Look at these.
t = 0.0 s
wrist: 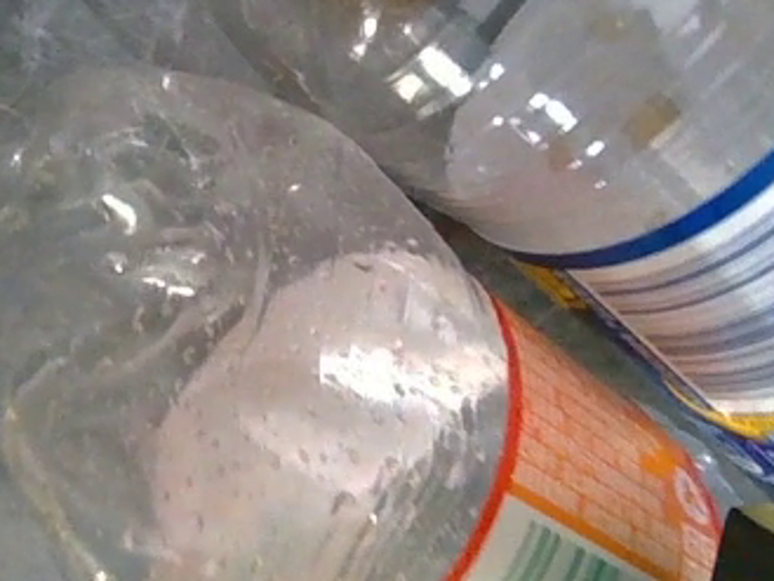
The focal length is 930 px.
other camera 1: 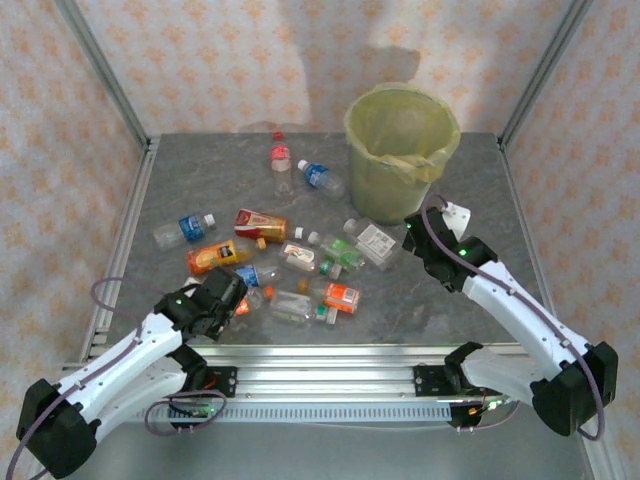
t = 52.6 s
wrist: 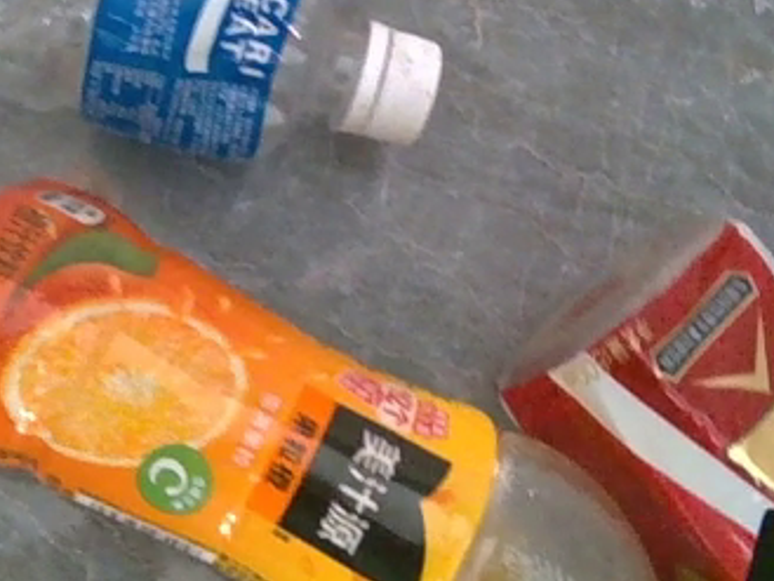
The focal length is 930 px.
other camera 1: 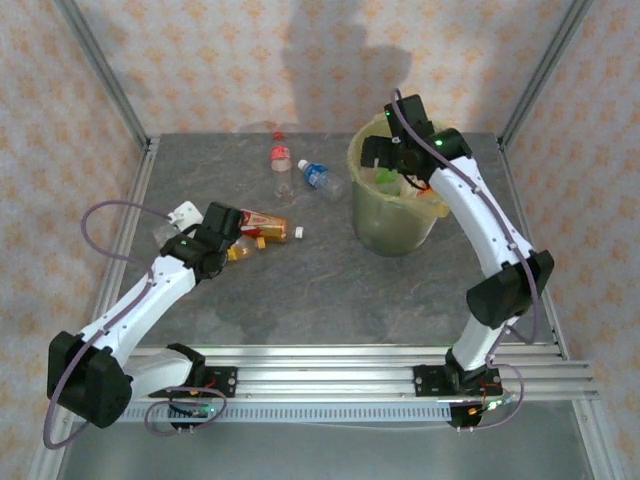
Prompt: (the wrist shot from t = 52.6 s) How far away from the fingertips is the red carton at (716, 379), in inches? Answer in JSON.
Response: {"estimate_in": 5.9}

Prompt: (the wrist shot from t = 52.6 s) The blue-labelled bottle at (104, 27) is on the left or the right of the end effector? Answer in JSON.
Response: {"estimate": "left"}

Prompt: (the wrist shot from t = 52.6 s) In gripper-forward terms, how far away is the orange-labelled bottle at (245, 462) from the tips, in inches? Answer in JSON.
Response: {"estimate_in": 3.1}

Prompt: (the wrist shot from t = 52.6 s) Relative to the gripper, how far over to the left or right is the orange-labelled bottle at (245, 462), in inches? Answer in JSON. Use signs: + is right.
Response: {"right_in": -0.4}

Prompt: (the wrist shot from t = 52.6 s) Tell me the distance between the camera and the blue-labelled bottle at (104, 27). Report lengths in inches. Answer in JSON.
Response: {"estimate_in": 8.7}

